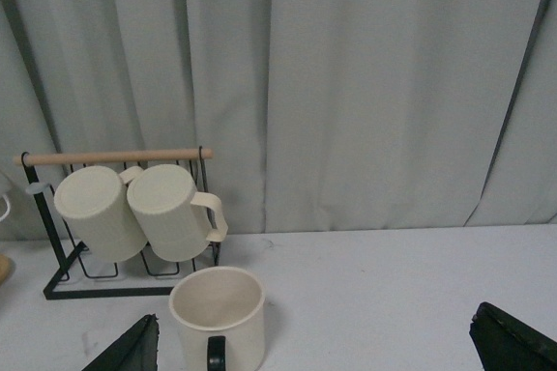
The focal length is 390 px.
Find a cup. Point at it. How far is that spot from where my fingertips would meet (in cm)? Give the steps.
Where the fingertips would meet: at (298, 317), depth ≈ 10.0 cm
Cup: at (217, 302), depth ≈ 43.8 cm
Forward = object depth - fingertip depth = 43.8 - 10.0 = 33.8 cm
Right of the fingertips ≈ -6.6 cm
Down from the fingertips ≈ 6.0 cm
Total distance = sqrt(forward^2 + right^2 + down^2) = sqrt(33.8^2 + (-6.6)^2 + 6.0^2) = 35.0 cm
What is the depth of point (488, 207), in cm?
61.0
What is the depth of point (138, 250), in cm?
47.9
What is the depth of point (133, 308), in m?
0.488
